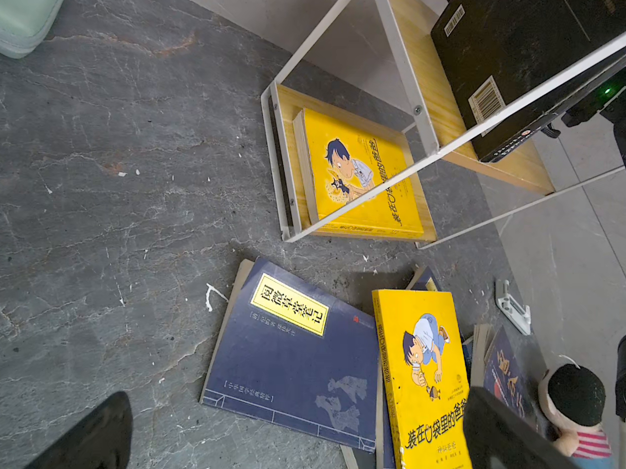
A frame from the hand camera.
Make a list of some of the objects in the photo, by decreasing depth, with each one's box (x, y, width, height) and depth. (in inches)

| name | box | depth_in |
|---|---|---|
| white plastic clip | [495, 280, 36, 55] | 27.7 |
| dark blue book | [483, 326, 54, 104] | 20.2 |
| yellow book | [293, 109, 131, 129] | 17.4 |
| dark blue book | [201, 258, 178, 194] | 13.2 |

